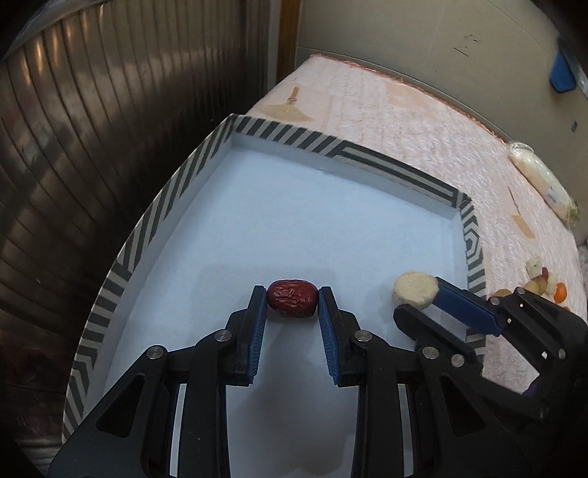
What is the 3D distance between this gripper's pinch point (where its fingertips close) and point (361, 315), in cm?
4.7

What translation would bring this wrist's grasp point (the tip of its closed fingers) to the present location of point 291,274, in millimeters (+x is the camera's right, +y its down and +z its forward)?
(1, -13, 14)

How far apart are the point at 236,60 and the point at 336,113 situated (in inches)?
11.56

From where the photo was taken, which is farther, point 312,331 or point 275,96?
point 275,96

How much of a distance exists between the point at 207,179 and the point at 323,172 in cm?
10.0

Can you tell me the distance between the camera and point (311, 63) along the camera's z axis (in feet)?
1.193

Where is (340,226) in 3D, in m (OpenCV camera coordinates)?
(0.037, -0.010, 0.166)

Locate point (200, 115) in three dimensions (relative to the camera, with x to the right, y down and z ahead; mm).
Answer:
(-164, -229, 345)

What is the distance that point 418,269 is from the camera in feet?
0.504

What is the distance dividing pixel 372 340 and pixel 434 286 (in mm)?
67

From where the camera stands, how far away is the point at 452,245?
0.161 m

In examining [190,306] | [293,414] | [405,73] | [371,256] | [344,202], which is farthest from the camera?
[405,73]

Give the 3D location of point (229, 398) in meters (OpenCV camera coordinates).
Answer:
(-0.035, 0.090, 0.104)

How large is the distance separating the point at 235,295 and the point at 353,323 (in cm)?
7.7

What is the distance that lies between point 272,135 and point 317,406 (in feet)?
0.681

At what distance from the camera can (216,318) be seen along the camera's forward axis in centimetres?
12.7

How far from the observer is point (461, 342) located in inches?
3.04

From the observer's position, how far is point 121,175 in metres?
0.228

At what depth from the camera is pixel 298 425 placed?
98 mm

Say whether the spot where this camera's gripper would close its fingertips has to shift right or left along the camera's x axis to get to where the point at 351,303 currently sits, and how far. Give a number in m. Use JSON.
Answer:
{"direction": "right", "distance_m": 0.039}

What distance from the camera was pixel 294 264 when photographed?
0.487 feet

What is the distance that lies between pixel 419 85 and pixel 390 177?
56.5 cm

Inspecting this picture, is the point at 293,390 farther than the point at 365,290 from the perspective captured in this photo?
No

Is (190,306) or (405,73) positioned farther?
(405,73)

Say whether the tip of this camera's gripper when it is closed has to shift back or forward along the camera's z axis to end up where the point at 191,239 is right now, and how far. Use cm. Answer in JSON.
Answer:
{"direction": "forward", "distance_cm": 2.0}

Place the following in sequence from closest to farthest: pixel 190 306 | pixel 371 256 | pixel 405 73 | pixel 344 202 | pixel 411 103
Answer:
pixel 190 306, pixel 371 256, pixel 344 202, pixel 411 103, pixel 405 73

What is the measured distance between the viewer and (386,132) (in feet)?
0.800
